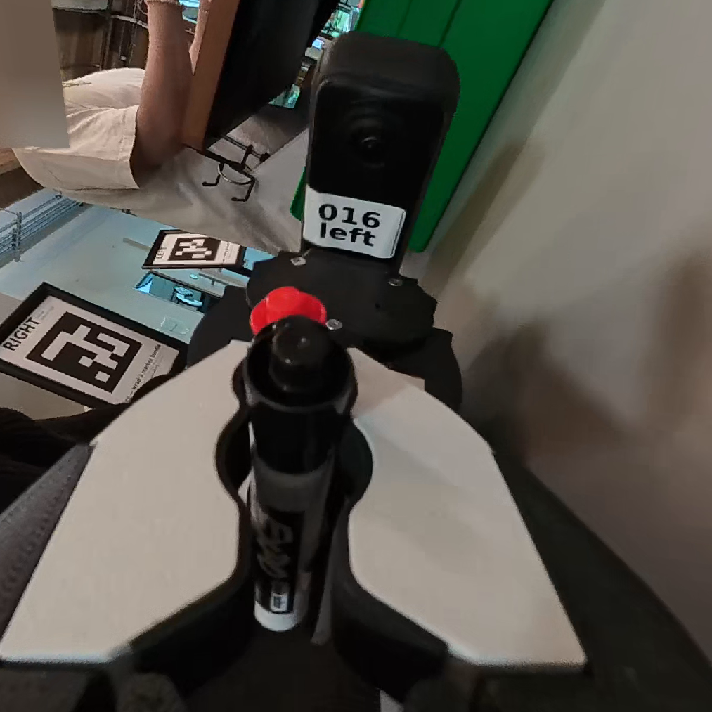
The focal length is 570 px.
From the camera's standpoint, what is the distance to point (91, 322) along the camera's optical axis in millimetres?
1013

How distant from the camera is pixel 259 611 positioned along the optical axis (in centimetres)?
14.7

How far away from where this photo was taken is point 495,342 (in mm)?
249

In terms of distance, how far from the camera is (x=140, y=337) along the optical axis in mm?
1046

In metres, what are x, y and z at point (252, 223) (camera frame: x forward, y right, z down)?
(1.153, -0.218, -0.263)

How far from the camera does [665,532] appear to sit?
12.8 centimetres

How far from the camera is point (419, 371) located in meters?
0.202

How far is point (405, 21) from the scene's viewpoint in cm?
35.2

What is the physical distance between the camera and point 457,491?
8.9cm

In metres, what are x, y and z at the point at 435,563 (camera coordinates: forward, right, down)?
(0.076, 0.010, 0.028)

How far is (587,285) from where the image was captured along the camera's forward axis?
0.198m

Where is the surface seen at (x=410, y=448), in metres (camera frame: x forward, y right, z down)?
(0.098, 0.009, 0.016)
